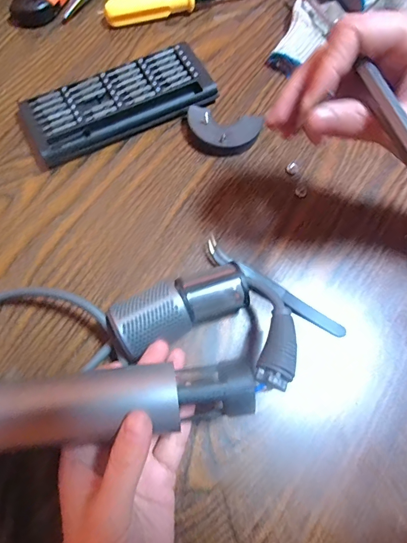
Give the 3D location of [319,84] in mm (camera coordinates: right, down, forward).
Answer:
(57, -92, 192)

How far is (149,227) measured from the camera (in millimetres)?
290

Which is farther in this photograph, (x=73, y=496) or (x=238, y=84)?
(x=238, y=84)

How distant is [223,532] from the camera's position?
22.7cm

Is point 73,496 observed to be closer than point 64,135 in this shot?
Yes

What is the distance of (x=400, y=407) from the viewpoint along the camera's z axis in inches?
10.36

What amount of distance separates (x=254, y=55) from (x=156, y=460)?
0.349 meters

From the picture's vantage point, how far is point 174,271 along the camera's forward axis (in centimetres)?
27.8

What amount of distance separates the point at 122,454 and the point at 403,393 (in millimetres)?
198

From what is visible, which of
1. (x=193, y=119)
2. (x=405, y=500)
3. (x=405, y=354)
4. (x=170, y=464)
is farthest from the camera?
(x=193, y=119)

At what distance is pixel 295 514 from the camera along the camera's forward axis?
23.7cm

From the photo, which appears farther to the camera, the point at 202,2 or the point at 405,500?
the point at 202,2

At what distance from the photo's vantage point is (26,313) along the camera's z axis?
25.9 centimetres

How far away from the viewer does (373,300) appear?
28.7 centimetres

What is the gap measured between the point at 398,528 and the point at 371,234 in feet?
0.657

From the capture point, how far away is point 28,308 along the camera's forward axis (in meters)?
0.260

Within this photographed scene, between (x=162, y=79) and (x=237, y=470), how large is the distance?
0.306 m

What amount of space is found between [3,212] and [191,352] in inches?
7.04

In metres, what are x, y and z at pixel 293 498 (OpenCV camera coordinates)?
(0.057, 0.144, 0.240)

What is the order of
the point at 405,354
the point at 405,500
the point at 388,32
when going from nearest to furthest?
the point at 388,32, the point at 405,500, the point at 405,354

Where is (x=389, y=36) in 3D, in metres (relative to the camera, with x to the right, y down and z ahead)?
(0.086, -0.109, 0.184)

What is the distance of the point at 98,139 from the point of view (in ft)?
0.997

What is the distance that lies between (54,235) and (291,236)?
0.602ft
